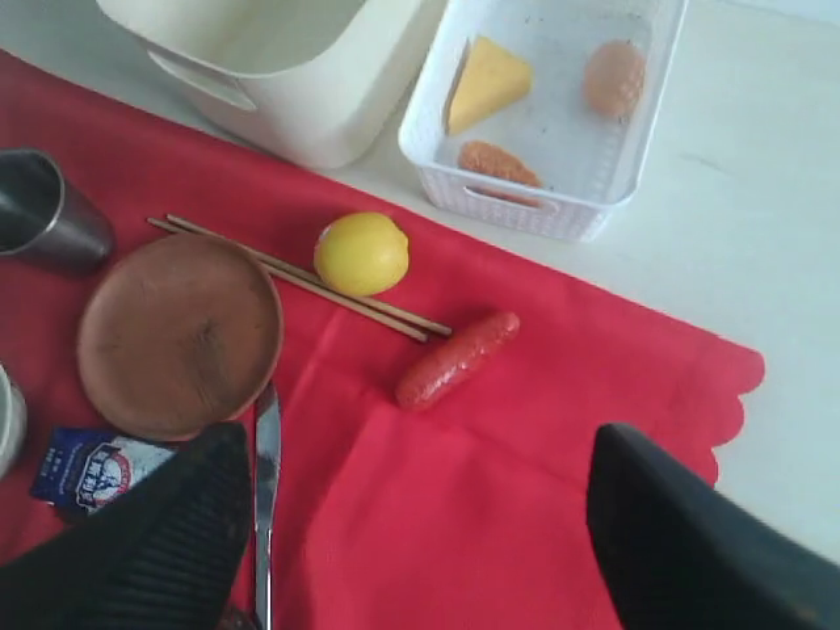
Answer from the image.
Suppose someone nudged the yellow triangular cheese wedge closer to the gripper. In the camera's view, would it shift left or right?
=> Left.
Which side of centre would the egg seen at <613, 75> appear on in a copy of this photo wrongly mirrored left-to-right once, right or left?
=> Left.
